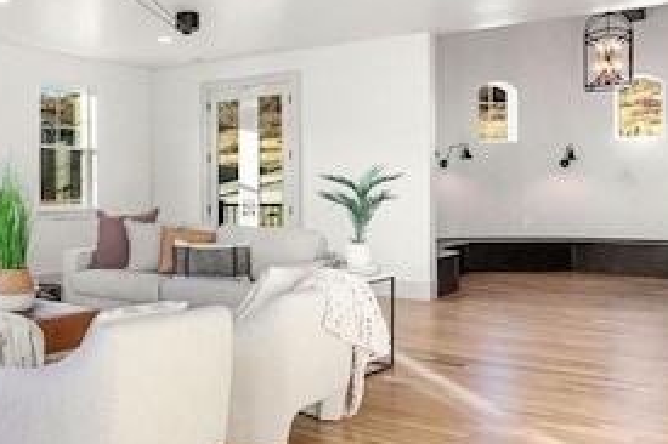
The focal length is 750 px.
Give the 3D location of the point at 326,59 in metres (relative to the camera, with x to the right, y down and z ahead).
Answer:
(-0.12, -1.78, 8.38)

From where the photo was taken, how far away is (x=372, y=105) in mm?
8150

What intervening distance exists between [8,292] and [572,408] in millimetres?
3165

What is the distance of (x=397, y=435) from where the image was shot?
12.5ft

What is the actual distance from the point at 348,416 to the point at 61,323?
1.59 meters

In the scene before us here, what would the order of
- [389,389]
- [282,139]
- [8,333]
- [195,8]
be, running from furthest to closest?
[282,139] > [195,8] > [389,389] > [8,333]

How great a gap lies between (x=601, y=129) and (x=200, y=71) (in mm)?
5625

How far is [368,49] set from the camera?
8.16 m

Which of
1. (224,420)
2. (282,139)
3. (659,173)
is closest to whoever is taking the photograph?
(224,420)

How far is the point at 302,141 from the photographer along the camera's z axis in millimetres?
8531

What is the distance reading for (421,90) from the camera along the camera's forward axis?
25.9 ft

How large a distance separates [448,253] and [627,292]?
6.74 feet

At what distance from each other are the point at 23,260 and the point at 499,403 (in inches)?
111

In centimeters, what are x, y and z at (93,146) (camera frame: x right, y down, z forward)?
(-282, -89, 849)

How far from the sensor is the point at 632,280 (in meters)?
10.6

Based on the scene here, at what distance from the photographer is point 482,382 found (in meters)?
4.94

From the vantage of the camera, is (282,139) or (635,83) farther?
(635,83)

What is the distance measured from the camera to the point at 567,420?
4.22 meters

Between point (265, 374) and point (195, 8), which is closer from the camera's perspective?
point (265, 374)

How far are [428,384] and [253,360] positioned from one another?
173 centimetres

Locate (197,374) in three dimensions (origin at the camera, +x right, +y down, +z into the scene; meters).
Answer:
(-0.49, 0.55, 2.70)

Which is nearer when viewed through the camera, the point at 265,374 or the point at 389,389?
the point at 265,374

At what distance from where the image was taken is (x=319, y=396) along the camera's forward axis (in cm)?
369
